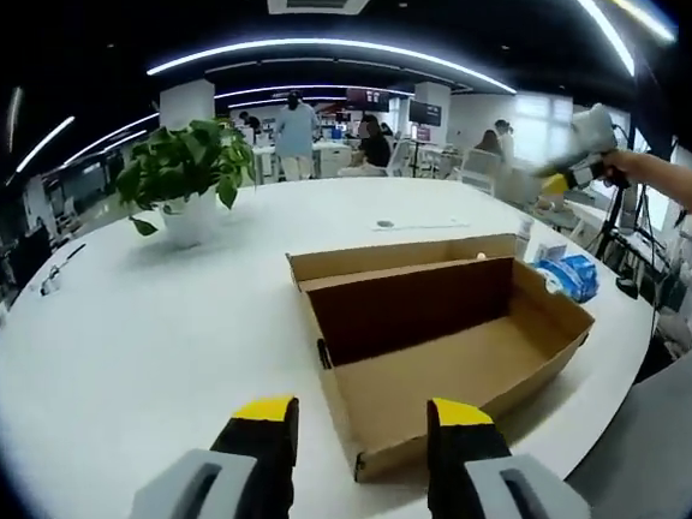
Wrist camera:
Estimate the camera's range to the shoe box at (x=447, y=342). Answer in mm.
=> 280 millimeters
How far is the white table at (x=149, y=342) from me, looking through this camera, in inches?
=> 10.5 inches
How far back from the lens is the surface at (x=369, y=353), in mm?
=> 268 millimeters
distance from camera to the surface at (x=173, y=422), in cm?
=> 17.5 centimeters
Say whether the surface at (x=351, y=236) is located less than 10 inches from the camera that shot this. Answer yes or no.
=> no
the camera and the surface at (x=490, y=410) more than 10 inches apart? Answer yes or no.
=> no
